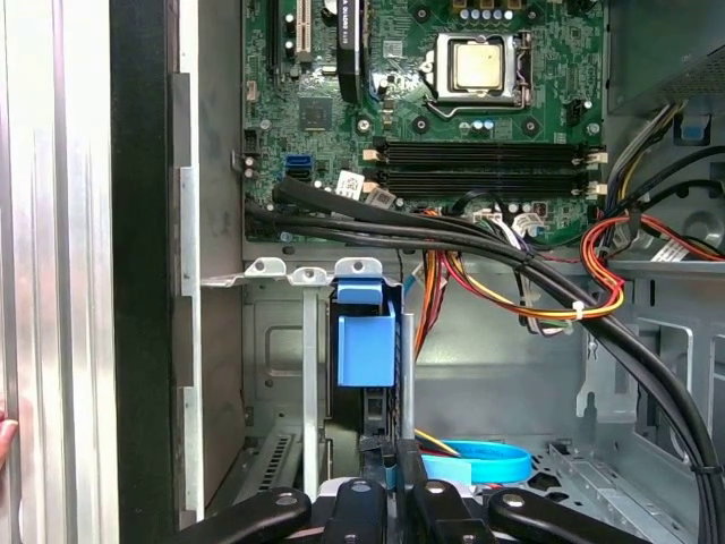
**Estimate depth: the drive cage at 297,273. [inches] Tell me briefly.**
It's about 6.5in away.

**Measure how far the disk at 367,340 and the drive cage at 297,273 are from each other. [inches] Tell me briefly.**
It's about 1.4in.

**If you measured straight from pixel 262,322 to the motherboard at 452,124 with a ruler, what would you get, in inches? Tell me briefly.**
approx 7.5in

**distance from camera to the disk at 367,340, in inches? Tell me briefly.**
I'd say 6.5in.

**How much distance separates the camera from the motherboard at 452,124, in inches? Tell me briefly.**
It's roughly 12.0in from the lens.

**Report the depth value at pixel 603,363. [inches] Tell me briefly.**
It's about 10.6in away.

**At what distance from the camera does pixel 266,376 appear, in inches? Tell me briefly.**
Roughly 12.7in from the viewpoint.

